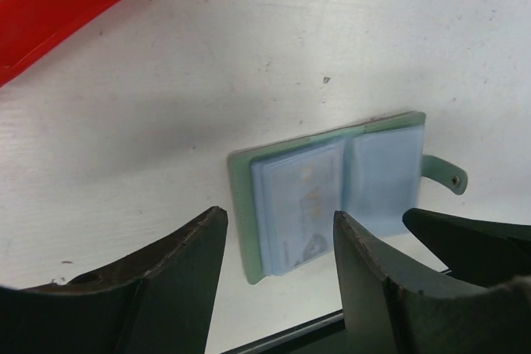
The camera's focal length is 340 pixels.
Query: lateral delta fingertips to the red three-compartment tray at pixel column 19, row 19
Roughly is fine.
Result: Left 8 centimeters
Query: Would moving the gripper 1 centimeter in its pointing direction leave it still before the red three-compartment tray at pixel column 19, row 19? Yes or no?
Result: Yes
